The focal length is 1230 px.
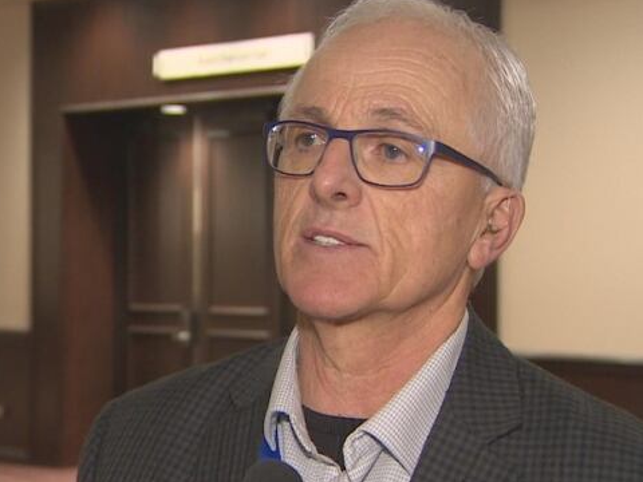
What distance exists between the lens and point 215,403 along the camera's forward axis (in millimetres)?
1706

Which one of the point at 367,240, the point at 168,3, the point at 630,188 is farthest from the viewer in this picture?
the point at 168,3

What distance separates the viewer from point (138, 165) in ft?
31.9

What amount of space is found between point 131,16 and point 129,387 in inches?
116

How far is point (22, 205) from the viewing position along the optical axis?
9867 mm

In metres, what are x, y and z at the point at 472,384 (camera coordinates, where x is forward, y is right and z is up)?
(1.59, 0.19, -0.18)

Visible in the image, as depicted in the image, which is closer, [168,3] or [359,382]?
[359,382]

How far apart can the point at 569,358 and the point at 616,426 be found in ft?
19.7

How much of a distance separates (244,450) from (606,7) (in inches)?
238

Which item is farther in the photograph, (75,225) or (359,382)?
(75,225)

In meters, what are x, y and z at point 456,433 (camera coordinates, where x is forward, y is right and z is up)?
(1.52, 0.16, -0.24)

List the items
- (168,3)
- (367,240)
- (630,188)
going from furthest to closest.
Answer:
(168,3)
(630,188)
(367,240)

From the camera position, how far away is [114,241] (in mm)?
9842

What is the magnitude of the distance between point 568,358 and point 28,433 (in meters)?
4.55

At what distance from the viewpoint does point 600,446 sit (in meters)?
1.48

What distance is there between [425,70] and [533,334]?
239 inches

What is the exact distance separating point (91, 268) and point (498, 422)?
27.7 ft

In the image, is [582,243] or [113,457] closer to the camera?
[113,457]

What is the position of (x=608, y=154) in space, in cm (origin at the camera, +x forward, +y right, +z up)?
(721, 165, 50)

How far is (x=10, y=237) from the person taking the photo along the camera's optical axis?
9.94 m

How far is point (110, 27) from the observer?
30.7 feet

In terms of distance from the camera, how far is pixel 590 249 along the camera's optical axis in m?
7.30

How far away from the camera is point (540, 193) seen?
741 centimetres
